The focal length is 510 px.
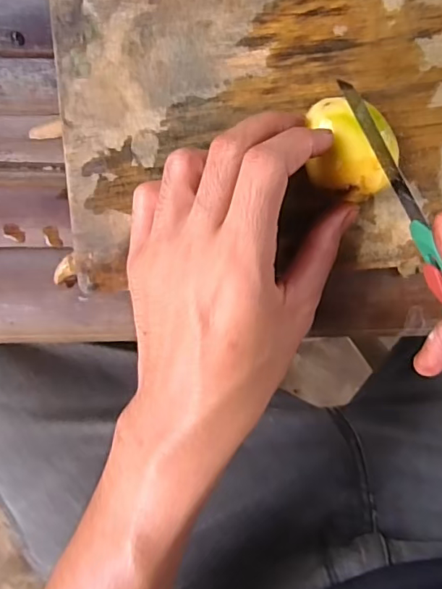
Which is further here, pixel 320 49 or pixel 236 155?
pixel 320 49

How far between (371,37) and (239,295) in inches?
5.89

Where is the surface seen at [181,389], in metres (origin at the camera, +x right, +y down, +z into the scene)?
(-0.015, 0.037, 0.218)

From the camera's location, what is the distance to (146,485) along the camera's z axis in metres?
0.226

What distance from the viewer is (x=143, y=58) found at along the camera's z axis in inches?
9.27

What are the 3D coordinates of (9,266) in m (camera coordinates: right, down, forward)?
(-0.109, -0.016, 0.275)

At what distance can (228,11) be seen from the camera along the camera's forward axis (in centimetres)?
23.1

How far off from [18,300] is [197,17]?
0.173 m

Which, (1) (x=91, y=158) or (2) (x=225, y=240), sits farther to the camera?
(1) (x=91, y=158)

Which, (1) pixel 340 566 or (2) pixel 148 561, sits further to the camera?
(1) pixel 340 566

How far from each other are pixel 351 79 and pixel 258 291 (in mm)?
124

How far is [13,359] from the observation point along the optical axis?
37.0cm

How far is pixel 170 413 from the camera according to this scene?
0.723 ft

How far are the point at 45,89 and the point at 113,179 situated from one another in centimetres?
6.2

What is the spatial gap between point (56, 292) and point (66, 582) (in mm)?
129

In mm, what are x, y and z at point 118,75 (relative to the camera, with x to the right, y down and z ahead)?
(-50, -106, 237)

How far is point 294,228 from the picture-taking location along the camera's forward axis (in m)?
0.251

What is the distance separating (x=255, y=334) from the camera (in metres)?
0.206

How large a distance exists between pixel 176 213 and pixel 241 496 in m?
0.232

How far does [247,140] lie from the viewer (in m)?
0.203

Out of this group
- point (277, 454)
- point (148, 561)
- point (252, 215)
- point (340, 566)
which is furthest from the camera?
point (277, 454)

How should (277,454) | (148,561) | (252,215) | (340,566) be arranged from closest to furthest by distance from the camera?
(252,215), (148,561), (340,566), (277,454)

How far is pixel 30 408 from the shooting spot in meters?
0.365
